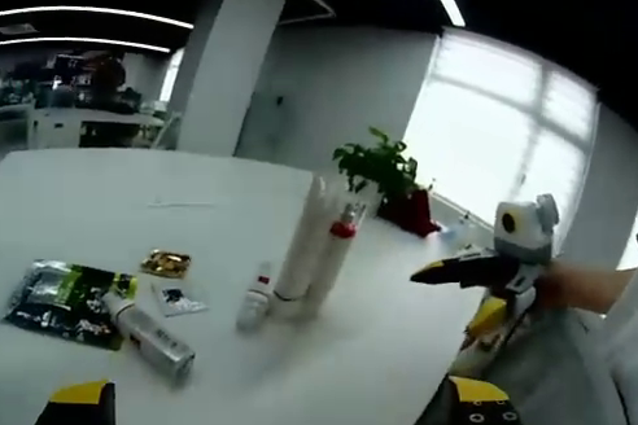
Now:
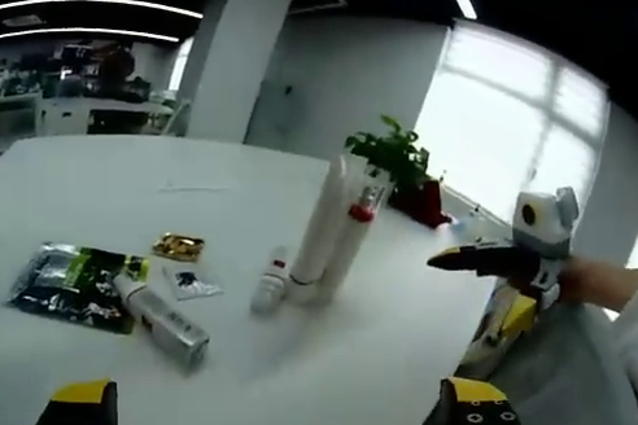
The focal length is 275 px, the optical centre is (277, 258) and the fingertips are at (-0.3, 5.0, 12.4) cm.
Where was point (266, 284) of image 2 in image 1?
[251, 301]
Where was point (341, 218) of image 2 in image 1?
[324, 234]
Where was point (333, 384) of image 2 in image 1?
[319, 396]
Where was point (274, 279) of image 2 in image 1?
[258, 295]
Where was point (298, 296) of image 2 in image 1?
[283, 311]
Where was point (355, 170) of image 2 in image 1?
[335, 189]
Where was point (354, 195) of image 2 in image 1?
[336, 212]
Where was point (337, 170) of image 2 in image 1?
[317, 190]
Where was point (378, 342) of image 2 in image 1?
[363, 354]
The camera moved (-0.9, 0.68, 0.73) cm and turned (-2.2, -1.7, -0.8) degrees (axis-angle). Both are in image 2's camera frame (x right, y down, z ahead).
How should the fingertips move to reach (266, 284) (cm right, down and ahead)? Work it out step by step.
Match in image 1: (251, 301)
Lens distortion: small
With the camera's turn undone = (251, 301) rotated by (2.2, 1.7, 0.8) degrees = (259, 290)
Disparity in x = 259 - 266 = -7 px, too small to triangulate
Depth: about 31.2 cm
Right of the camera = (x - centre x) * depth / focal length = (266 - 277) * 31.2 / 275 = -1.2 cm
Down from the camera = (y - centre y) * depth / focal length = (284 - 258) * 31.2 / 275 = 2.9 cm
Offset = (right, down, depth) - fingertips = (-1.2, 2.9, 31.2) - (-0.3, 5.0, 12.4) = (-0.9, -2.1, 18.8) cm
Between the fingers? no
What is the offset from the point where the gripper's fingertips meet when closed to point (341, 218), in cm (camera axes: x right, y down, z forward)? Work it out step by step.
Match in image 1: (324, 234)
Lens distortion: small
With the camera's turn undone = (324, 234) rotated by (2.2, 1.7, 0.8) degrees = (333, 224)
Disparity in x = 333 - 341 = -8 px, too small to triangulate
Depth: about 29.5 cm
Right of the camera: about 7.1 cm
Down from the camera: about -4.5 cm
Offset = (right, down, depth) - fingertips = (7.1, -4.5, 29.5) - (-0.3, 5.0, 12.4) = (7.4, -9.5, 17.1) cm
Between the fingers? no
